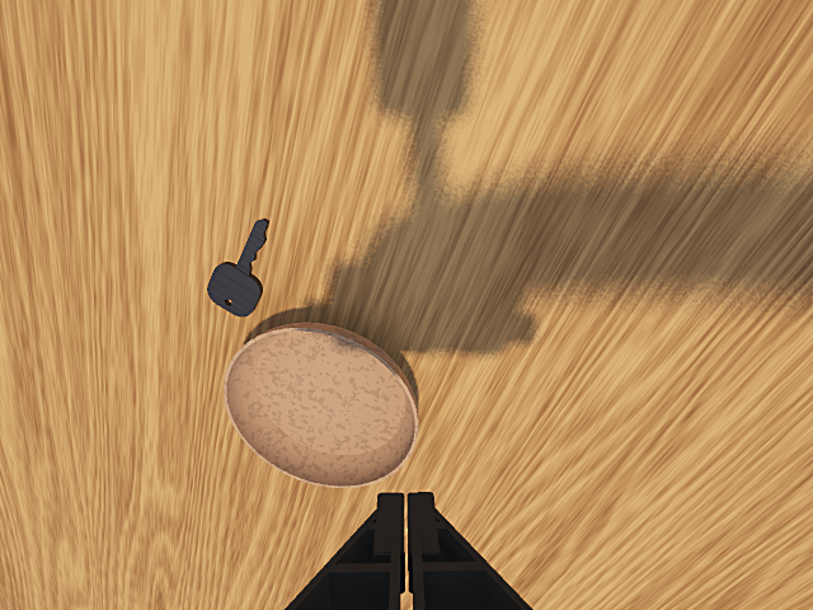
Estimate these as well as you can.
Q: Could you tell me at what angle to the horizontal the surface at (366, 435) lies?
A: approximately 0°
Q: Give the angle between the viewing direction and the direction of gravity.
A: approximately 27°
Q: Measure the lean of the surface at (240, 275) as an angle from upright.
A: approximately 87°
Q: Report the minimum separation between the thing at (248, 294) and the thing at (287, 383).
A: approximately 13 mm
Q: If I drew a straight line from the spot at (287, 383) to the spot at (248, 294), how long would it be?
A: approximately 54 mm
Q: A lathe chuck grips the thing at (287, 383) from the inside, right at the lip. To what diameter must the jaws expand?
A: approximately 100 mm
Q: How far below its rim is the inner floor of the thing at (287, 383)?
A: approximately 16 mm
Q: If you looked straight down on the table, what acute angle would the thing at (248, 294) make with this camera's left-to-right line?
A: approximately 58°
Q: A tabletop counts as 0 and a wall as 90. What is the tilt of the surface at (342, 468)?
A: approximately 60°
